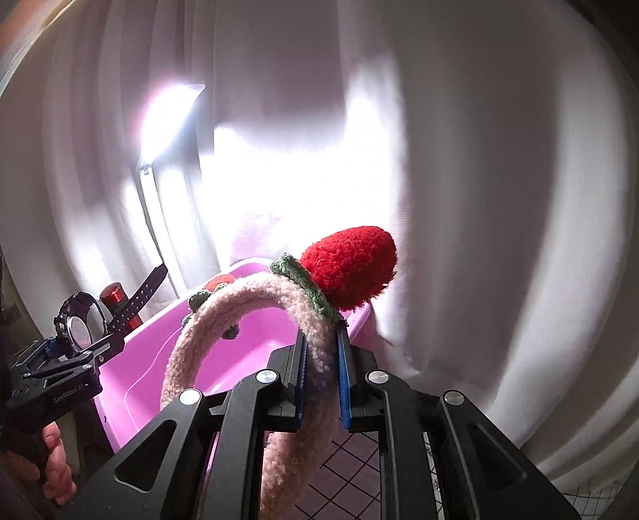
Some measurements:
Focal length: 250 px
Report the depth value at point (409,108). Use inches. The depth is 5 in.
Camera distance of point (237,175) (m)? Roughly 0.33 m.
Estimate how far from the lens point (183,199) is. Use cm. Somewhere near 46 cm.
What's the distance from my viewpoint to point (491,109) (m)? That's 0.13 m.
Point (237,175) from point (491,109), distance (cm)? ~33 cm
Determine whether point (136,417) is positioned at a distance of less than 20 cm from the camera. no
